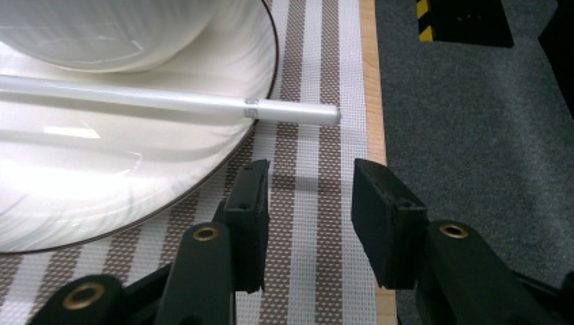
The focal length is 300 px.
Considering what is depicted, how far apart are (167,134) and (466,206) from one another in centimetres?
89.0

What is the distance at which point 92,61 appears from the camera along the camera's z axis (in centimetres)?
11.4

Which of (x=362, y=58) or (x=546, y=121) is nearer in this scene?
(x=362, y=58)

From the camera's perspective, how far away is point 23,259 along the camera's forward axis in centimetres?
12.4

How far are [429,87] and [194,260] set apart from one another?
109.8 cm

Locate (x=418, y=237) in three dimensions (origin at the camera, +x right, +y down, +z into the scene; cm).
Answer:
(3.2, 1.8, 7.0)

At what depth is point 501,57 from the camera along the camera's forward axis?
1.066 meters

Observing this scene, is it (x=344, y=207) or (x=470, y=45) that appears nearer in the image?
(x=344, y=207)

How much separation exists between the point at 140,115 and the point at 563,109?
131.3cm

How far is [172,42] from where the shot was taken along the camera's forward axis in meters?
0.123

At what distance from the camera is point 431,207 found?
81.8cm

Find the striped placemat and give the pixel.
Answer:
(312,54)

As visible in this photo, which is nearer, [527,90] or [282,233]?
[282,233]

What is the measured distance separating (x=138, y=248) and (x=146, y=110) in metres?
0.069

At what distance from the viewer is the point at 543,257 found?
77.1 cm

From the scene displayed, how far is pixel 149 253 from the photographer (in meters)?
0.128

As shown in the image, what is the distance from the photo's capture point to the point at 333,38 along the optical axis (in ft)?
0.620

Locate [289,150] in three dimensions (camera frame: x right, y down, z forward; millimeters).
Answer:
(1, -6, 153)
